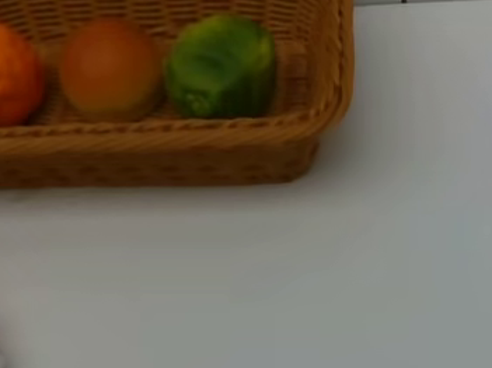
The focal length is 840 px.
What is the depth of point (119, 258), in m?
0.492
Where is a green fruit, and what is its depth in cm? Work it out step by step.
Pixel: (222, 62)
Edge pixels: (164, 66), (275, 66)
Span in the image = 275 − 164 = 111 px
True span ≈ 6.6 cm
Depth = focal length × true span ÷ span in the image = 840 × 6.6 ÷ 111 = 49.9 cm
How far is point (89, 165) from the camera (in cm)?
49.6
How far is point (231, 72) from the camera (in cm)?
49.1
